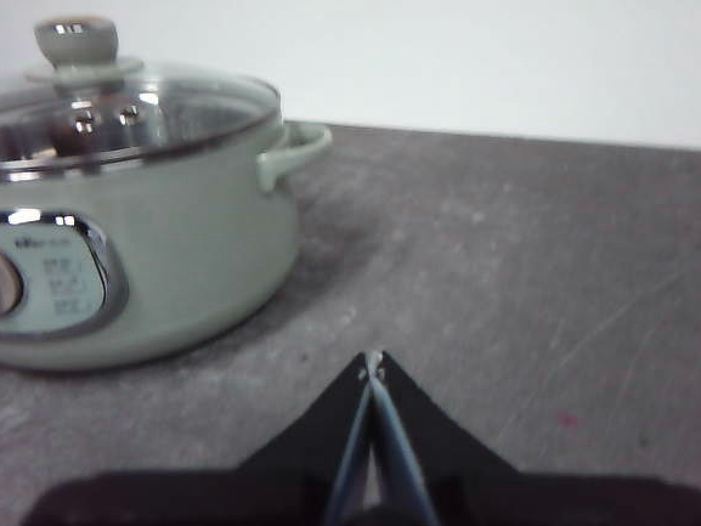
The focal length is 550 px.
Where in the image can you see the pot? (122, 276)
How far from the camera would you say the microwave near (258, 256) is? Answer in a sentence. I don't see any microwave in this image.
